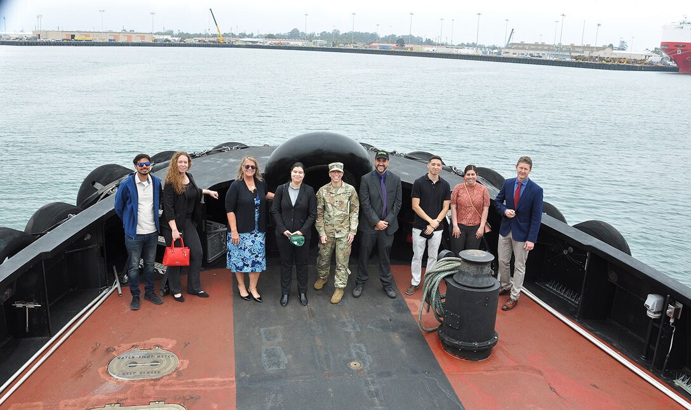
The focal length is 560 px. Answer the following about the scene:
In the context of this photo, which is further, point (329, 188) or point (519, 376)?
point (329, 188)

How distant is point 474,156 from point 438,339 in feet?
83.8

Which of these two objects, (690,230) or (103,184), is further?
(690,230)

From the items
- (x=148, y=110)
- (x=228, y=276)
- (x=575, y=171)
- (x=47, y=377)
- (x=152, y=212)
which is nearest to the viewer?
(x=47, y=377)

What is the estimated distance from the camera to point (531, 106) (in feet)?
176

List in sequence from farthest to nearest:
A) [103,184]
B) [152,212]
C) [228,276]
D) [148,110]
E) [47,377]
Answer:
[148,110]
[103,184]
[228,276]
[152,212]
[47,377]

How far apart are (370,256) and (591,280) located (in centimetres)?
307

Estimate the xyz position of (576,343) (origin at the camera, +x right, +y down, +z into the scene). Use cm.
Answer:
(236, 141, 572)

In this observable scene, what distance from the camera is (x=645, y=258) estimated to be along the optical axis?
17.3 m

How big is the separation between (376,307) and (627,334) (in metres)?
2.67

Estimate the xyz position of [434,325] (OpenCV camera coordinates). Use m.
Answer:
(0.97, 1.32, 6.12)

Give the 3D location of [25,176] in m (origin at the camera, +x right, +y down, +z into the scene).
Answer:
(-13.36, -1.21, 23.39)

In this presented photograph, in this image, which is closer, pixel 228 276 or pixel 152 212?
pixel 152 212

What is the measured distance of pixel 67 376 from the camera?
491cm

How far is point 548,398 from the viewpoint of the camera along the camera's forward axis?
189 inches

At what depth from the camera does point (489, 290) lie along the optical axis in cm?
515

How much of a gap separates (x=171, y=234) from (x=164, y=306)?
0.86 m

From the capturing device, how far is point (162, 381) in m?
4.88

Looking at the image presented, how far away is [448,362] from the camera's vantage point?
5.36 m

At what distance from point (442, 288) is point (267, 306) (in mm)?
2223

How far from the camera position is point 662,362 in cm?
517

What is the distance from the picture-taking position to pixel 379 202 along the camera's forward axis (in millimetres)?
6445

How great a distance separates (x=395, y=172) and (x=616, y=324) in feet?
11.7
